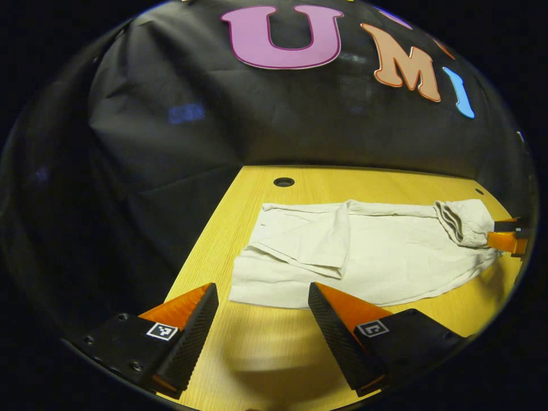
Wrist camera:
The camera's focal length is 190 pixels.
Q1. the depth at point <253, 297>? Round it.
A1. ~7 in

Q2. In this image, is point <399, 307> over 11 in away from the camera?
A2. no

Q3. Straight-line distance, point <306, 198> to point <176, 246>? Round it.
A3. ~22 in

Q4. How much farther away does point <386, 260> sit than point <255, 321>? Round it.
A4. ~2 in

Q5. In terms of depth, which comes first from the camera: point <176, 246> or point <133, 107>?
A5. point <133, 107>

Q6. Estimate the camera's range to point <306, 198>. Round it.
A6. ~16 in

